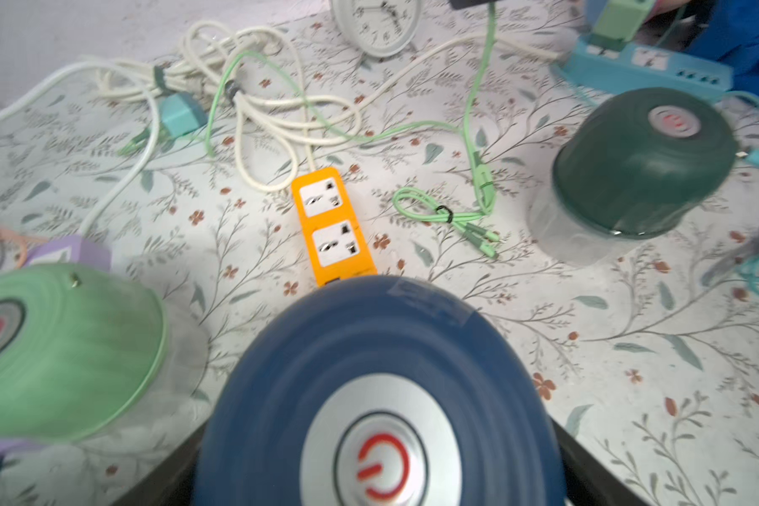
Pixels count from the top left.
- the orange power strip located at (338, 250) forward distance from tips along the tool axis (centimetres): 14.6
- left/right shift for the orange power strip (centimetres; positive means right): -3.8
